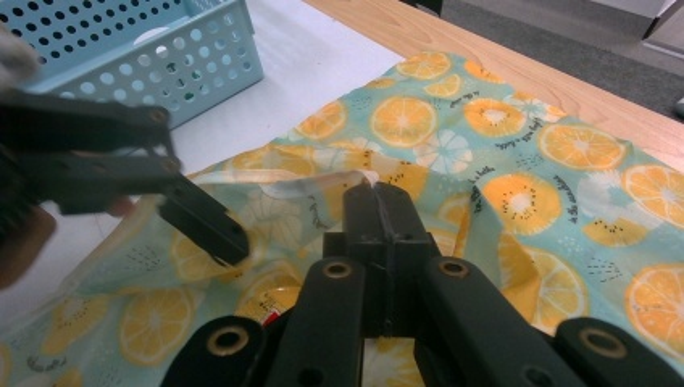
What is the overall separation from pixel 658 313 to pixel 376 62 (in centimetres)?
27.9

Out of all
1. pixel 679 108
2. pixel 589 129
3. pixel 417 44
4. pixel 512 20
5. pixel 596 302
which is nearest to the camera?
pixel 596 302

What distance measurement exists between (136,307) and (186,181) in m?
0.13

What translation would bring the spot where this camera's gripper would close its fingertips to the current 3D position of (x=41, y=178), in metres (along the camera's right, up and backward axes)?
(-0.108, 0.011, -0.003)

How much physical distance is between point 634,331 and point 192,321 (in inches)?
9.56

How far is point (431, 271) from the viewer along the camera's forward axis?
0.07 m

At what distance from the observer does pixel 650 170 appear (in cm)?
22.2

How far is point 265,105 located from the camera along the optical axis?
32.3 centimetres

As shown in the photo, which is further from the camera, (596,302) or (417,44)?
(417,44)

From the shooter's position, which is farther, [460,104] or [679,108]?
[679,108]

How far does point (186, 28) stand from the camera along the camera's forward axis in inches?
10.47

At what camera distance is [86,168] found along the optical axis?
124mm

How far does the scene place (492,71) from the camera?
0.33 m

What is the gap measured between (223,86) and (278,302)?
0.690ft

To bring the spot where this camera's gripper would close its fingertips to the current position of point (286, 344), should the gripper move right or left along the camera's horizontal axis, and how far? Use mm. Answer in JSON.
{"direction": "left", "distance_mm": 17}

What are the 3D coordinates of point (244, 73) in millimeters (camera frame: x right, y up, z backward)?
(-90, 111, -325)

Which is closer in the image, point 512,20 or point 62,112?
point 62,112

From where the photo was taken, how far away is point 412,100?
28.6 centimetres

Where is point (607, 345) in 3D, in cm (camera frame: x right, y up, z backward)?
(4.3, -2.5, -5.6)

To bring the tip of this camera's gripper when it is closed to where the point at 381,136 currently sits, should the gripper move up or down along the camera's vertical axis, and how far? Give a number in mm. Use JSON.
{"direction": "up", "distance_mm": 51}

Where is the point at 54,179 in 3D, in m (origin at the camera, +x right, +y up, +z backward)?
(-0.096, 0.004, -0.117)

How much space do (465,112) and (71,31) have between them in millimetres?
429

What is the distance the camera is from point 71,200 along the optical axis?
0.12m

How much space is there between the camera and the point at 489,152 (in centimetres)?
25.0

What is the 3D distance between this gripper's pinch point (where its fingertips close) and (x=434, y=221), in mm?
89

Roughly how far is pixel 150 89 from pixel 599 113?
1.203 ft

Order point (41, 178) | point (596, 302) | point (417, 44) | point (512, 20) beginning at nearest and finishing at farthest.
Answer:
point (41, 178) < point (596, 302) < point (417, 44) < point (512, 20)
